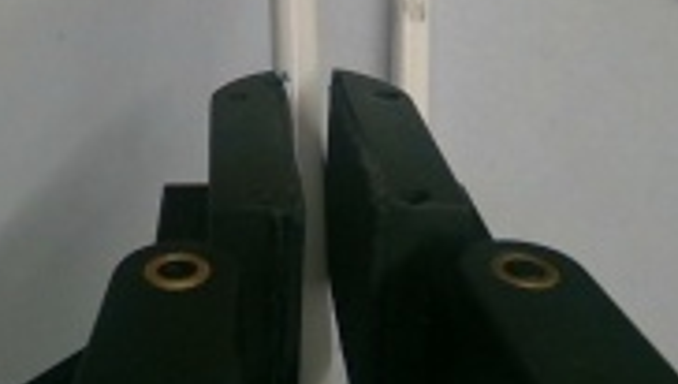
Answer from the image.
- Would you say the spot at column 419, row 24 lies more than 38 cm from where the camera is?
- No.
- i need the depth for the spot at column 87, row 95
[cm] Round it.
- ~15 cm.
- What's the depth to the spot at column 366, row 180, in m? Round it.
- ~0.08 m.
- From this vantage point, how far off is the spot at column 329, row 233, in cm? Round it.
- ~10 cm.
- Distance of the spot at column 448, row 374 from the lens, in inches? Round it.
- ~3 in.
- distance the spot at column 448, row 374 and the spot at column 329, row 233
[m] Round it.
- ~0.03 m.
